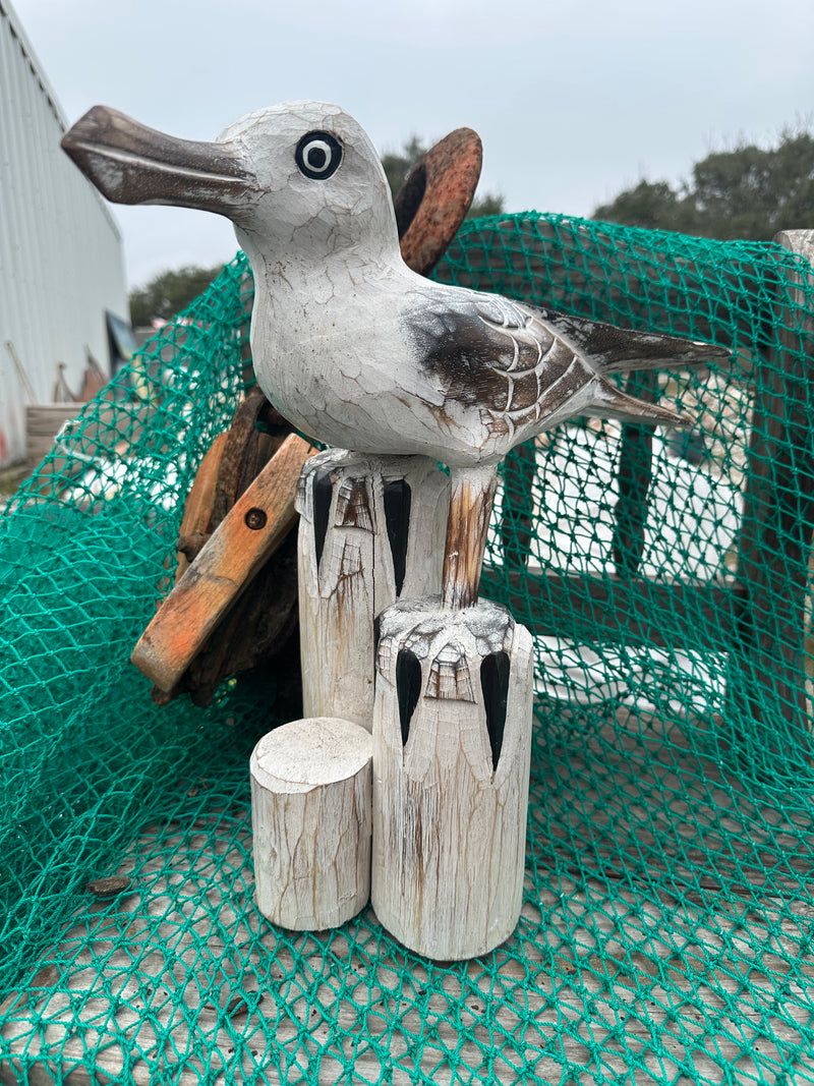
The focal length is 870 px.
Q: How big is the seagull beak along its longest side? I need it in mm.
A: It's 86 millimeters long.
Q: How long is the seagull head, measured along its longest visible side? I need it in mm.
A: Somewhere around 151 millimeters.
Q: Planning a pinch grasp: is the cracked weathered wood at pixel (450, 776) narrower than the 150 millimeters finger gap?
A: Yes.
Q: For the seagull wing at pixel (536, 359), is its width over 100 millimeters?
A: No.
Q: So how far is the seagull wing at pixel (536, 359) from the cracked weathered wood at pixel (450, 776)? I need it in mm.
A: About 214 millimeters, straight-line.
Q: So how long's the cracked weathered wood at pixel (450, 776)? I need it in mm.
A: I'd put the cracked weathered wood at pixel (450, 776) at 173 millimeters.
